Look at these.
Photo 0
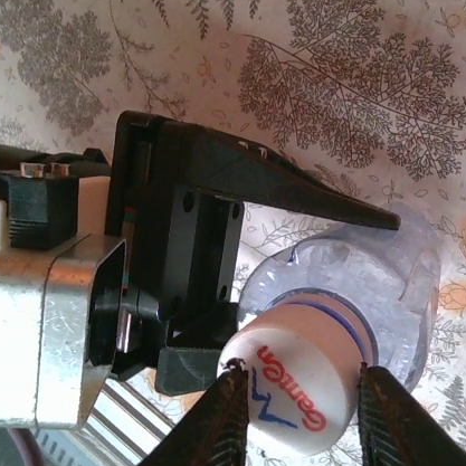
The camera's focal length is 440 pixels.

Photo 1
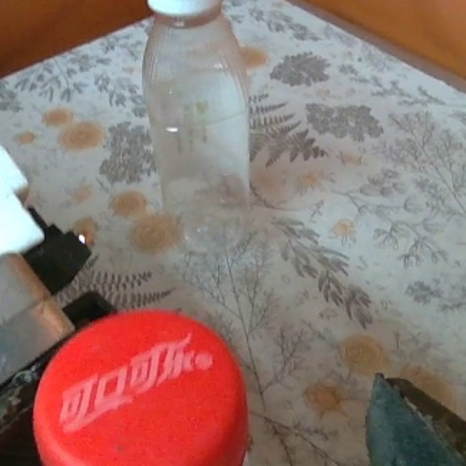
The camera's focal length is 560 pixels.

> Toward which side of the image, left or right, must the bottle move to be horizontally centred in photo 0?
Left
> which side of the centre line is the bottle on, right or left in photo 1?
Left
